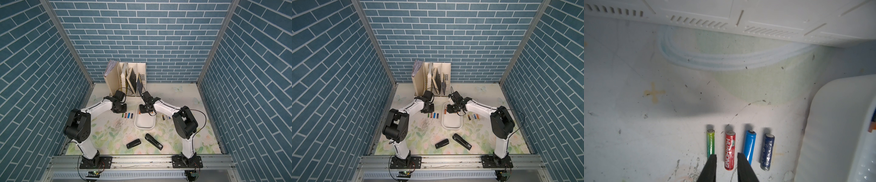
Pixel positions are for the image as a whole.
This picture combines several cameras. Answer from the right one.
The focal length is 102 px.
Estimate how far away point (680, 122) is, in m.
0.133
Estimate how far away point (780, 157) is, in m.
0.158
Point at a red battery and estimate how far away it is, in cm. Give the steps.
Location: (729, 146)
Opposite edges: (729, 170), (730, 131)
Size in the image = √((730 - 729)² + (170 - 131)²) = 39 px
Real size ≈ 5.0 cm
Depth = focal length · real size / size in the image = 102 · 5.0 / 39 = 13.1 cm
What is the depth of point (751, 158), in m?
0.140
